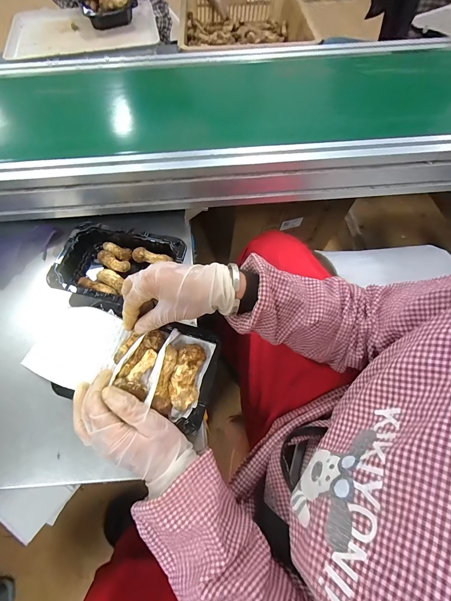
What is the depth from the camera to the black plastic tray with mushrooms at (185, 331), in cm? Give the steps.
Edge pixels: (68, 310), (218, 351)
Physical size across the line of sight ~ 18.8 cm
Apparent size = sqrt((218 - 68)**2 + (351 - 310)**2) = 156 px
Focal length ~ 280 px
Distance from the camera = focal length * physical size / apparent size = 280 * 18.8 / 156 = 33.7 cm
